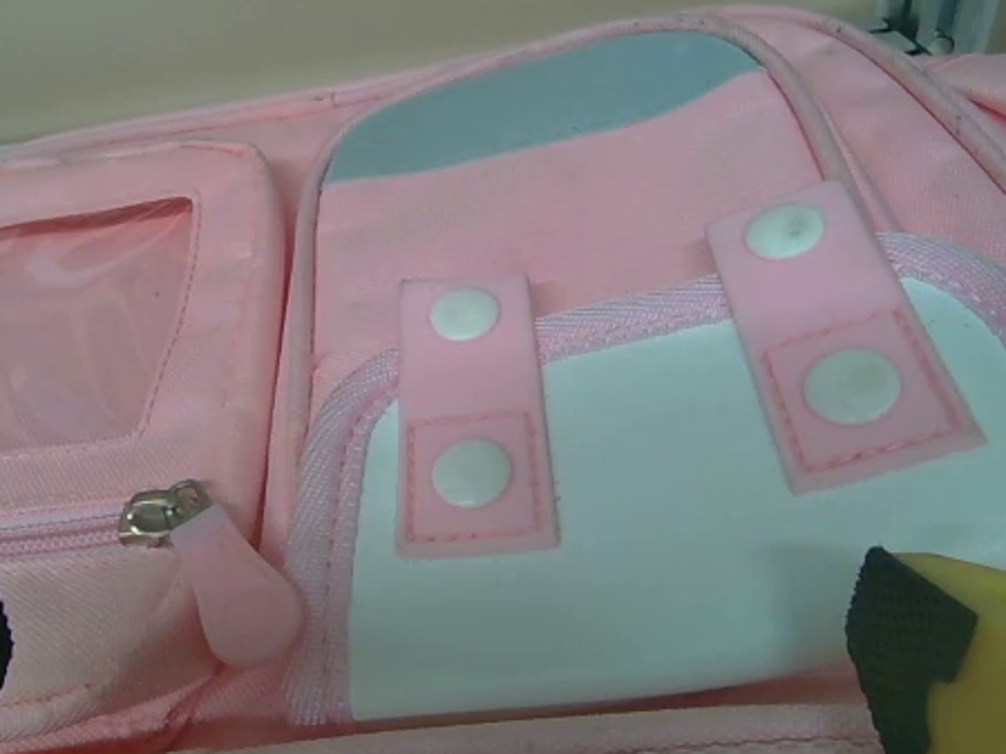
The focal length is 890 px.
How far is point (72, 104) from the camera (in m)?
0.482
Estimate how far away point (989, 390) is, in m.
0.121
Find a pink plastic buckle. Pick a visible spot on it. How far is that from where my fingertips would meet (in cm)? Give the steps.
Where the fingertips would meet: pixel (428, 608), depth ≈ 9.3 cm
Pink plastic buckle: pixel (859, 394), depth ≈ 12.7 cm
Ahead = object depth - fingertip depth = 12.7 - 9.3 = 3.4 cm
Right of the fingertips ≈ 6.3 cm
Down from the fingertips ≈ -1.8 cm
Total distance = sqrt(ahead^2 + right^2 + down^2) = sqrt(3.4^2 + 6.3^2 + (-1.8)^2) = 7.4 cm
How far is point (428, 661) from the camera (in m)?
0.123
